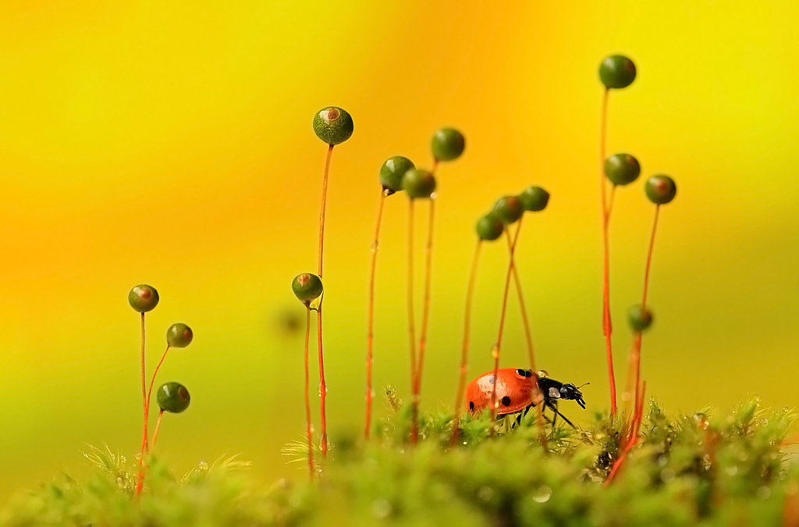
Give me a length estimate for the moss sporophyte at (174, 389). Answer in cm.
1.5 cm
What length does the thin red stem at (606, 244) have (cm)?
2.4 cm
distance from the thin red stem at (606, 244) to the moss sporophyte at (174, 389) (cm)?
3.3 cm
